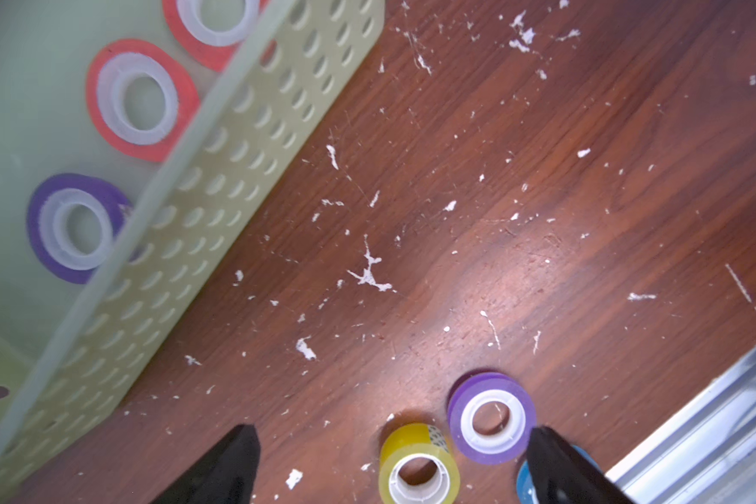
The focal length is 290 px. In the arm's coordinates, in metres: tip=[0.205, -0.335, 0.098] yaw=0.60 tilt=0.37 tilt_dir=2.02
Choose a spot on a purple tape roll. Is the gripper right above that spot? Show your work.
Purple tape roll: pixel (490, 387)
Spot straight below the gripper: (387, 342)
Gap right in the image ≈ 0.062 m
Gap up in the image ≈ -0.025 m
Image right, in the arm's axes = (cos(yaw), sin(yaw)) = (cos(0.60), sin(0.60)) = (0.825, 0.565)
Image up, in the arm's axes = (-sin(yaw), cos(yaw)) = (-0.565, 0.825)
Move = gap right × image right + gap up × image up = 0.062 × (0.825, 0.565) + (-0.025) × (-0.565, 0.825) = (0.065, 0.014) m
Goal = tip + move = (0.205, -0.335) + (0.065, 0.014) = (0.270, -0.321) m
Length of the move = √(0.065² + 0.014²) = 0.066 m
Lined up (within 0.02 m)? 0.066 ≥ 0.02, so no
